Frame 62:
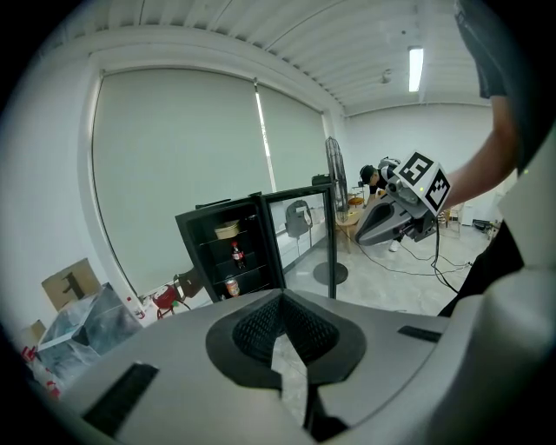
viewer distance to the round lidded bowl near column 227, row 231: 62.0 cm.
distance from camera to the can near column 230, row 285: 66.4 cm.
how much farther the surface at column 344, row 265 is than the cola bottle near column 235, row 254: 82.5 cm.
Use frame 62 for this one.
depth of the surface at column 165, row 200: 91.8 cm.
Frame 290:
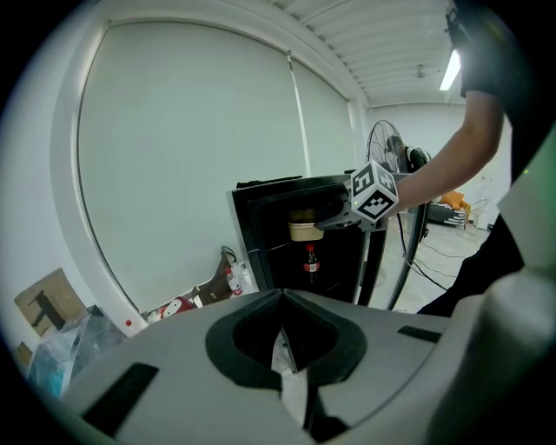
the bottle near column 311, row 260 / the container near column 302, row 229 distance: 15.3 cm.
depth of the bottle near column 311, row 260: 44.3 cm.
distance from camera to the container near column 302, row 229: 35.4 cm.
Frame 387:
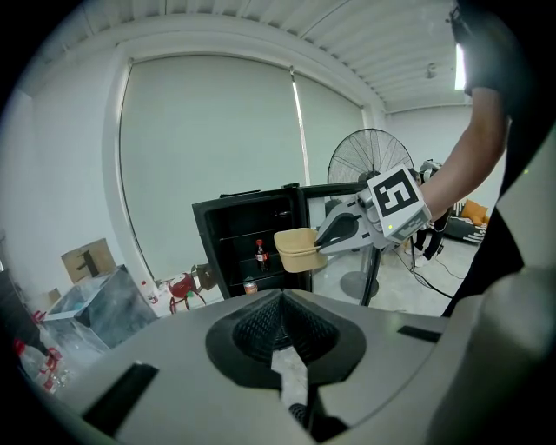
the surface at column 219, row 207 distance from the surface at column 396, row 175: 47.8 cm.
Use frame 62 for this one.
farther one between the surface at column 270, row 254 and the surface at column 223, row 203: The surface at column 270, row 254.
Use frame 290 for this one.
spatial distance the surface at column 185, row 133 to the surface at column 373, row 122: 406.7 cm.
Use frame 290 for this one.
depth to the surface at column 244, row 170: 93.1 cm.
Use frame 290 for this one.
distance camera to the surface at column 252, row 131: 90.9 cm.
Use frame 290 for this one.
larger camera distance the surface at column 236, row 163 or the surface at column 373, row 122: The surface at column 373, row 122.
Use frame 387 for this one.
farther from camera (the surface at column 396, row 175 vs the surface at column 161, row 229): The surface at column 161, row 229.
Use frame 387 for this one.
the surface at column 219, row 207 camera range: 43.7 cm.
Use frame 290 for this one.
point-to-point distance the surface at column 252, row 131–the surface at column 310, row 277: 108.5 cm.
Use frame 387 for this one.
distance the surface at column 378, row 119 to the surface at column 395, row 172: 342.4 cm.
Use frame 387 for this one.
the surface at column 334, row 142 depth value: 165.3 cm.
